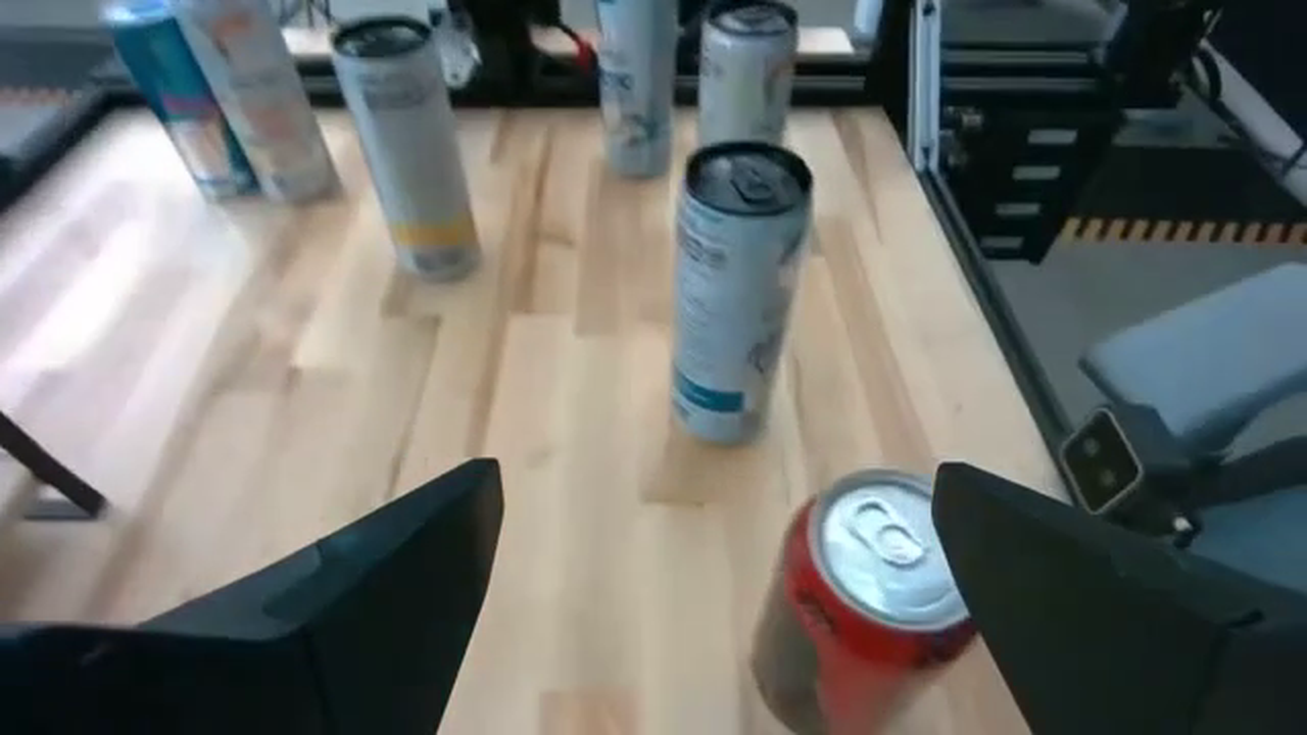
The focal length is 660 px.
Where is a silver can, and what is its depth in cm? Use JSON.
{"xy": [732, 84], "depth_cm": 39.1}
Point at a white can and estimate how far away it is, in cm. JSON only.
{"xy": [248, 50], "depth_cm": 43.5}
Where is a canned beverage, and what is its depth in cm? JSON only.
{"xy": [746, 192], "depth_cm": 26.9}
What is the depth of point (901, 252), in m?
0.489
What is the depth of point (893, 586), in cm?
19.5
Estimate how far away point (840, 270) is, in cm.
47.4
